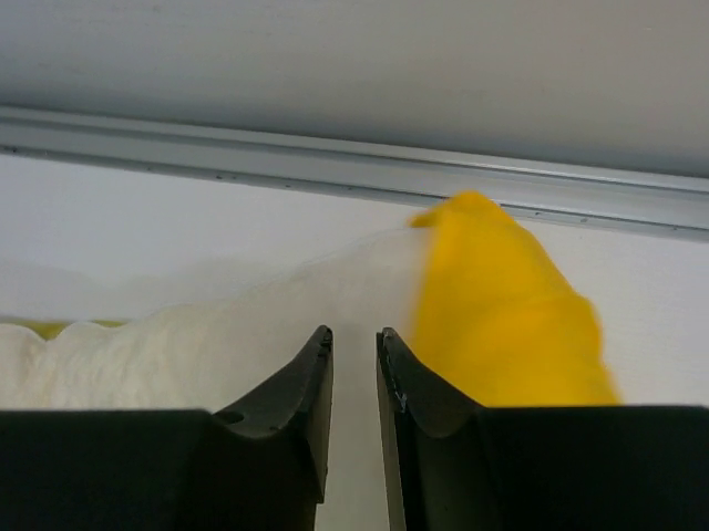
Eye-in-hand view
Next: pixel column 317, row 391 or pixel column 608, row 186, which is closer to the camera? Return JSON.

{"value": "pixel column 317, row 391"}

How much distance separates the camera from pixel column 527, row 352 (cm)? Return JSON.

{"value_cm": 26.8}

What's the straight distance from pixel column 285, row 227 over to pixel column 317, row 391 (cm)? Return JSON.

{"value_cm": 25.5}

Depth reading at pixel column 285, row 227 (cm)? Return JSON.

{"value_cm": 33.5}

